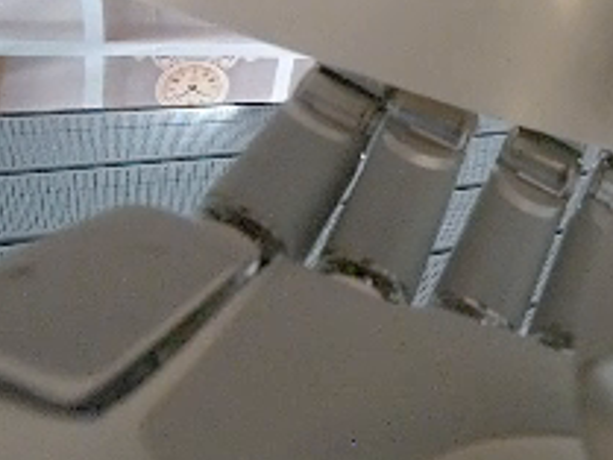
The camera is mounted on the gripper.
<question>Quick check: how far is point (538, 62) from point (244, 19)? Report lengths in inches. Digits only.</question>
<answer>2</answer>
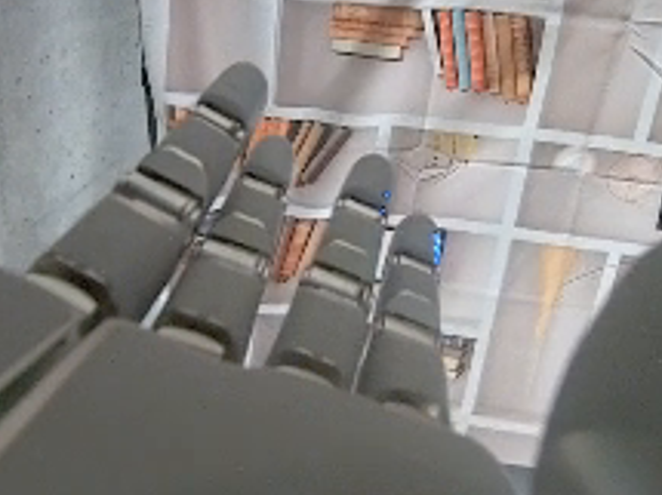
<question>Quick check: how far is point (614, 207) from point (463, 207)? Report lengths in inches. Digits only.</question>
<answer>8</answer>
